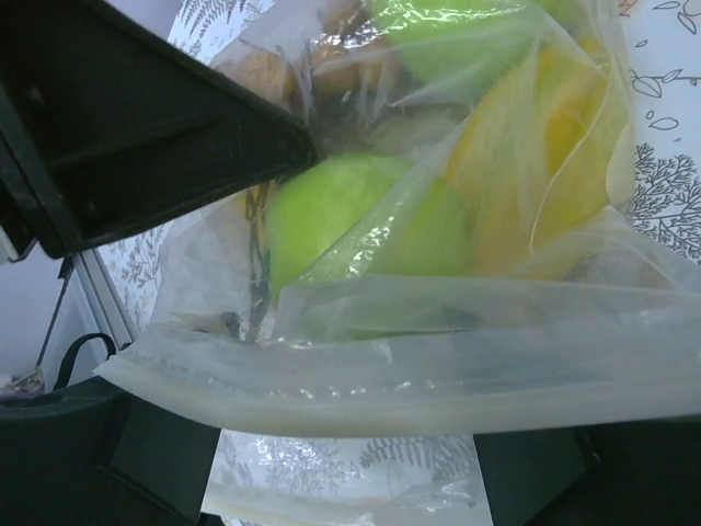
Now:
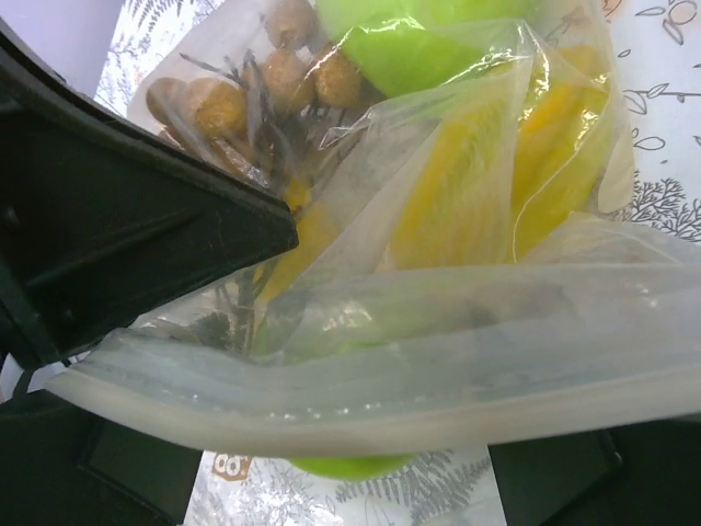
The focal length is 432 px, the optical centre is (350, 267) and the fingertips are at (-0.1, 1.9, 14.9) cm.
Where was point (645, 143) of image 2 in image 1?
[660, 123]
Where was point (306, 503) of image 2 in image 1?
[331, 469]
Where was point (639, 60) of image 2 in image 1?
[654, 49]
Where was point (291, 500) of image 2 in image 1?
[317, 466]
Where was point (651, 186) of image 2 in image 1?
[664, 163]
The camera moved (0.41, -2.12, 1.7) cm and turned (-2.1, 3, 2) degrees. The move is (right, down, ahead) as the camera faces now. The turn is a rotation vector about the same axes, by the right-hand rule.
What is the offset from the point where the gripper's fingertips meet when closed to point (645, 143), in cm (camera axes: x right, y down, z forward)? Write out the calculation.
In image 1: (660, 123)
Lens distortion: small
With the camera's turn undone = (660, 123) rotated by (2.1, -3, -2) degrees = (625, 100)
Disparity in y = 100 - 143 = -43 px
Pixels from centre = 100 - 267 = -167 px
Depth = (focal length · move down - pixels from centre · move ahead) / disparity = (432 · (-2.12) - (-167) · 1.7) / (-43) = (-915.84 - (-283.9)) / (-43) = -631.94 / (-43) = 14.7 cm
Right of the camera ≈ 10.2 cm
Down from the camera ≈ -4.3 cm
Offset = (right, down, depth) - fingertips = (10.2, -4.3, 14.7) - (-0.1, 1.9, 14.9) = (10.3, -6.2, -0.2) cm
Between the fingers? no
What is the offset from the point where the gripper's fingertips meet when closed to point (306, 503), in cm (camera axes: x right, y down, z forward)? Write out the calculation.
In image 1: (331, 469)
Lens distortion: small
With the camera's turn undone = (331, 469) rotated by (2.1, -3, -2) degrees = (315, 452)
Disparity in y = 452 - 503 = -51 px
Pixels from centre = 452 - 267 = 185 px
Depth = (focal length · move down - pixels from centre · move ahead) / disparity = (432 · (-2.12) - 185 · 1.7) / (-51) = (-915.84 - 314.5) / (-51) = -1230.34 / (-51) = 24.1 cm
Right of the camera = (x - centre x) · depth / focal length = (306 - 350) · 24.1 / 432 = -2.5 cm
Down from the camera = (y - centre y) · depth / focal length = (503 - 267) · 24.1 / 432 = 13.2 cm
Offset = (right, down, depth) - fingertips = (-2.5, 13.2, 24.1) - (-0.1, 1.9, 14.9) = (-2.4, 11.3, 9.2) cm
Between the fingers? no
